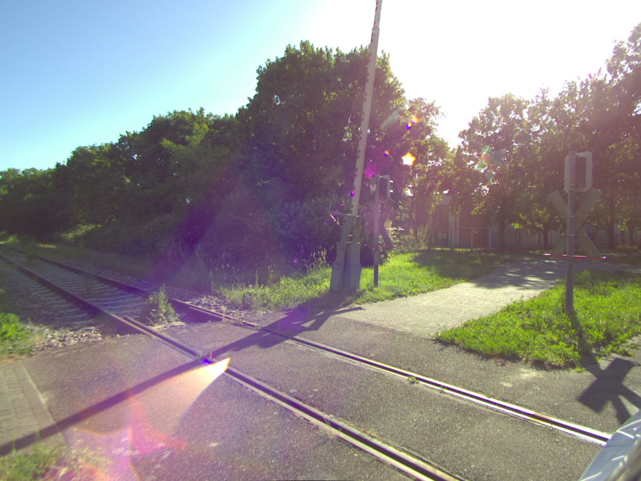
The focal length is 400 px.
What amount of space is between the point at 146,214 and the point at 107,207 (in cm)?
1332

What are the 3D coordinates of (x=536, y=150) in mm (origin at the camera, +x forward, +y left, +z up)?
(30121, -16142, 6523)

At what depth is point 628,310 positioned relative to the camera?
24.4 feet

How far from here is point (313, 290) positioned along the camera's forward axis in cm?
854

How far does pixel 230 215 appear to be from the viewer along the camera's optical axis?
17.3 meters

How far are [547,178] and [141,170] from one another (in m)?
37.0

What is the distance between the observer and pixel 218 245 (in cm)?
1861

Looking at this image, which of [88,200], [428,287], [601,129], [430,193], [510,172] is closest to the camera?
[428,287]

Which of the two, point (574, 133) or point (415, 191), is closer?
point (574, 133)

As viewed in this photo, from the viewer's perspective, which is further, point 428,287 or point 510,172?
point 510,172

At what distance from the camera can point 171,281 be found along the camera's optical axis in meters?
12.7

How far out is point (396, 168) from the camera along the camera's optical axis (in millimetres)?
23495

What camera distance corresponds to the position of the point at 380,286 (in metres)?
9.98

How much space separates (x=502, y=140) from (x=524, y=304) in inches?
1033

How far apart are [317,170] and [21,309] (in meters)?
21.2

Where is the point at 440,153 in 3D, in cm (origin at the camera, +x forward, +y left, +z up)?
(4011, -1196, 837)

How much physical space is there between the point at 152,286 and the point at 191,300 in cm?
293

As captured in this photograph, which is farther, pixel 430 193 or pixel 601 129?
pixel 430 193

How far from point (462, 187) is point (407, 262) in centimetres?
1801

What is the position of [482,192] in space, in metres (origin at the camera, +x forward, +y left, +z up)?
(31.05, -12.51, 3.57)

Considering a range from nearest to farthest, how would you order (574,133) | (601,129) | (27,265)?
(27,265) < (601,129) < (574,133)

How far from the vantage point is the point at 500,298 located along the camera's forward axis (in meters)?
9.23

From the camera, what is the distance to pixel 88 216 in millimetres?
41031
